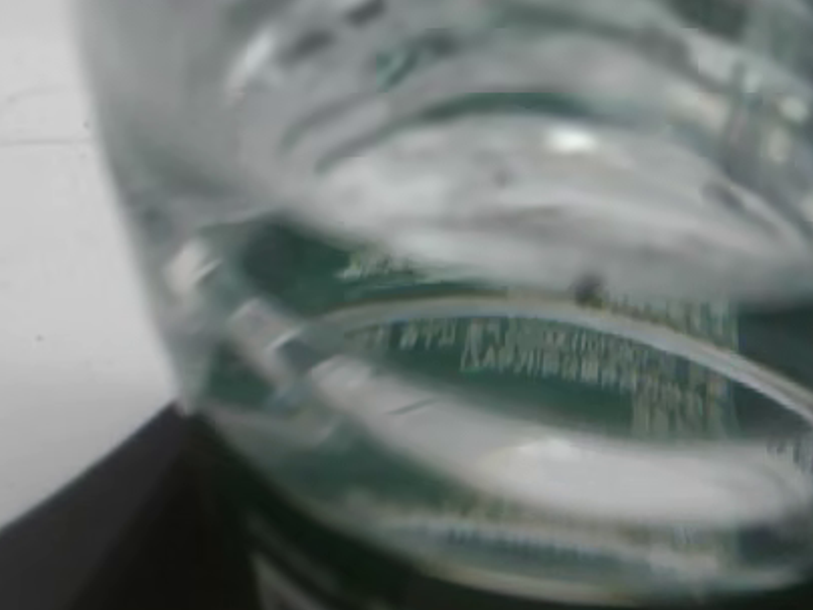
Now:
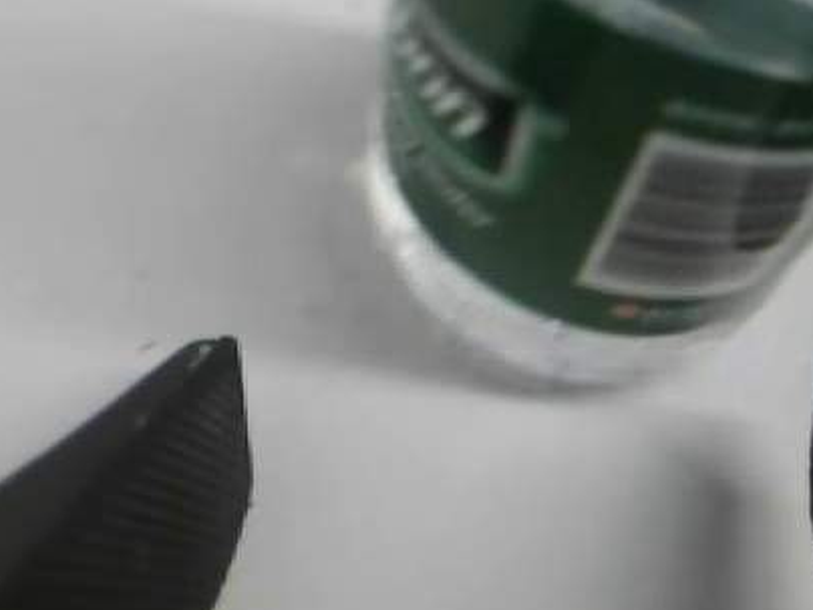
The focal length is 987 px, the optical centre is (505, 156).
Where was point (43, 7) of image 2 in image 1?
out of view
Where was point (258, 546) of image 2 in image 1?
out of view
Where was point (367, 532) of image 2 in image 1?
out of view
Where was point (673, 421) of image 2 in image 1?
out of view
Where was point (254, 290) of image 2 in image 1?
out of view
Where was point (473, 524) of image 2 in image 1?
out of view
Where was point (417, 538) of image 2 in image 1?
out of view
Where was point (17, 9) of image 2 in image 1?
out of view
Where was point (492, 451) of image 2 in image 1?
out of view
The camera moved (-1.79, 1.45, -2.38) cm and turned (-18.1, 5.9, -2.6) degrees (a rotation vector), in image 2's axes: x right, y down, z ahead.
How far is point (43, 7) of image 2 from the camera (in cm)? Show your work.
Same point in image 1: out of view, so can't triangulate
Estimated depth ≈ 17.4 cm
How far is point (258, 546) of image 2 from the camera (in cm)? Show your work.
Same point in image 1: out of view, so can't triangulate
Estimated depth ≈ 12.9 cm
